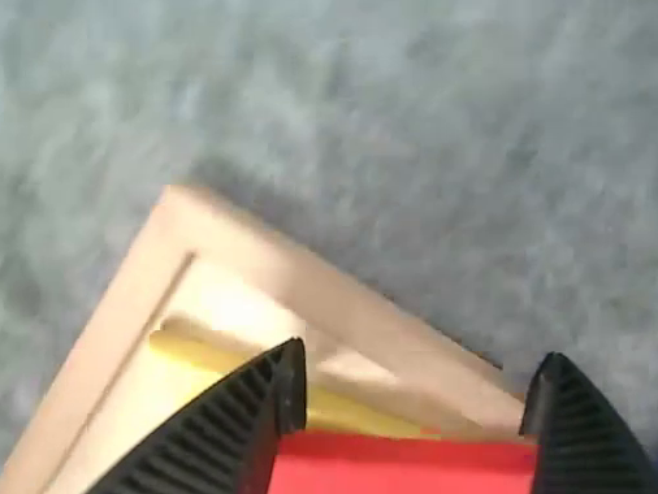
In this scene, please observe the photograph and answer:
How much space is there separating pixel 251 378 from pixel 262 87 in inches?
2.10

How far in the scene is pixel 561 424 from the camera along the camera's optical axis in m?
0.10

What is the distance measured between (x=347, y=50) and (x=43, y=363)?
93mm

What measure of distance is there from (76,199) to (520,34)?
89 mm

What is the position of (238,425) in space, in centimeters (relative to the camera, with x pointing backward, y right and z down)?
(-9.5, -1.5, 2.9)

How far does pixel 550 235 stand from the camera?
115 millimetres

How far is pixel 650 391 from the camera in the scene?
4.94 inches

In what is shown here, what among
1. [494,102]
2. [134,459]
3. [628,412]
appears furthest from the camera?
[628,412]

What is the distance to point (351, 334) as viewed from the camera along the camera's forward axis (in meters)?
0.12

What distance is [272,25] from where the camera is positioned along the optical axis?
4.15 inches

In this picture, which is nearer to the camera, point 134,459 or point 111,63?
point 134,459

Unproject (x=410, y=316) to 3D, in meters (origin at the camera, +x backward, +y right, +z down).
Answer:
(-0.120, 0.017, 0.014)

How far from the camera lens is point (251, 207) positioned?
4.60 inches

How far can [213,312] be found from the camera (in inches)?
4.80

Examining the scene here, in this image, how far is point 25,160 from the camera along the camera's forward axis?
116 millimetres

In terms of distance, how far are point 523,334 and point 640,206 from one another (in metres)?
0.03

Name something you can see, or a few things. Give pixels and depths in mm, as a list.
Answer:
- tray (350,300): 112 mm
- red triangle (395,490): 119 mm

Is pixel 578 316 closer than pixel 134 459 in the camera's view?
No
